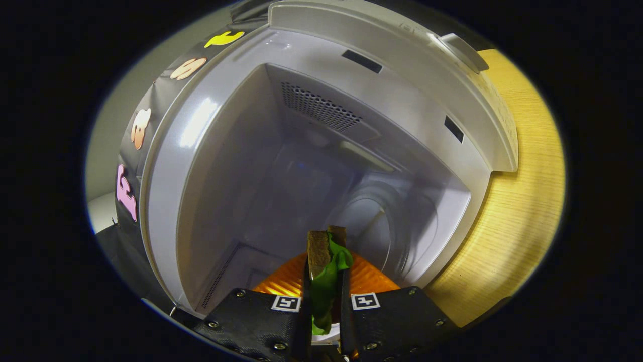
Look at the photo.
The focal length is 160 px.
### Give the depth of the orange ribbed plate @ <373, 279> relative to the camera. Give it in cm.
I'd estimate 8.6 cm.

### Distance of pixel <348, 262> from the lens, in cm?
It's about 10.5 cm away.

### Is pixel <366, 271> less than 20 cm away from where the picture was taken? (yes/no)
Yes.

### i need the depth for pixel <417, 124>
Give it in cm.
About 8.7 cm.

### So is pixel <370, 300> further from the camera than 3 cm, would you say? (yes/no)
Yes.

